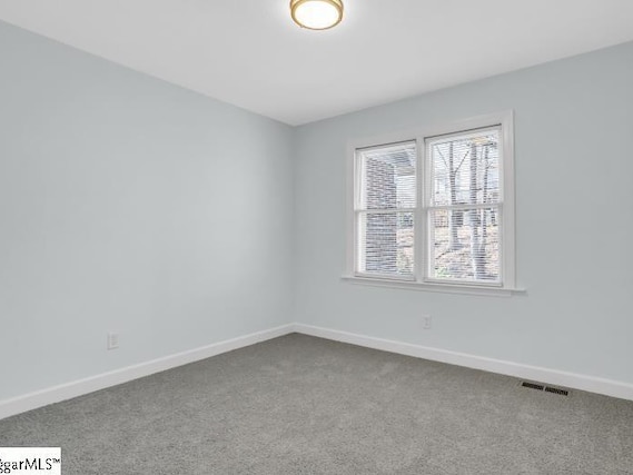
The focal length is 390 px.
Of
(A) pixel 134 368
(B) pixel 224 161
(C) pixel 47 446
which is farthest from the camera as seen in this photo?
(B) pixel 224 161

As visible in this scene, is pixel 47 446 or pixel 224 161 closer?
pixel 47 446

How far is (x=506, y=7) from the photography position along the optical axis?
2.31 meters

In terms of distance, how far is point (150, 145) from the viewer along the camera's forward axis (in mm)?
3388

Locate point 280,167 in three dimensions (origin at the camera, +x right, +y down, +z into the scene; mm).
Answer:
(-421, -839, 4635)

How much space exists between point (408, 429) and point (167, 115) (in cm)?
318

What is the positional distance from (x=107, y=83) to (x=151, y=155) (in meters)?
0.62

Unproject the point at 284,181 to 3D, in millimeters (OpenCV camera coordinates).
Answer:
(-384, -671, 4669)

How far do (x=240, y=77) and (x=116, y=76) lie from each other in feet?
3.22

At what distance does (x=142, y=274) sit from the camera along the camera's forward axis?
3337 mm

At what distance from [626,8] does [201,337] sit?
4.12 m

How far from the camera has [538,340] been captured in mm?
3026

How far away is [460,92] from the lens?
11.4 ft

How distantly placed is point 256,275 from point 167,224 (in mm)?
1191

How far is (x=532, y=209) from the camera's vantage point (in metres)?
3.07

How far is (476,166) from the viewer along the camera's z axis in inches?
135

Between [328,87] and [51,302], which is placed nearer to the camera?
[51,302]

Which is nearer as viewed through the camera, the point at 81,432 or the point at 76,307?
the point at 81,432

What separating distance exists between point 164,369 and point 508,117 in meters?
3.67

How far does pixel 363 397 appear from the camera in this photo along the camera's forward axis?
2775mm

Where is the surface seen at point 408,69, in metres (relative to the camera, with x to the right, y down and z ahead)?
(0.77, -1.40, 3.18)

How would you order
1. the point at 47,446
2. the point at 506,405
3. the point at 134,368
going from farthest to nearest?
the point at 134,368 > the point at 506,405 > the point at 47,446

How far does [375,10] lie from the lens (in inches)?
93.0
